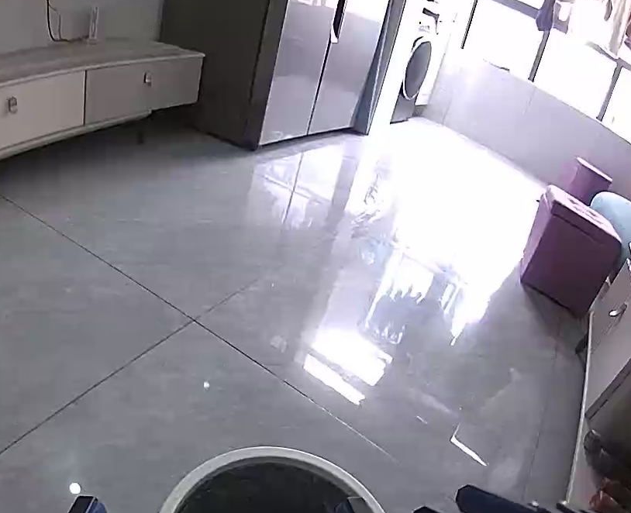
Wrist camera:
The camera sees the surface at (315, 494) at a depth of 0.47 meters.
The surface at (144, 79) is at a depth of 1.63 meters.
The z-distance from the camera to the surface at (498, 84) is 3.44 meters.
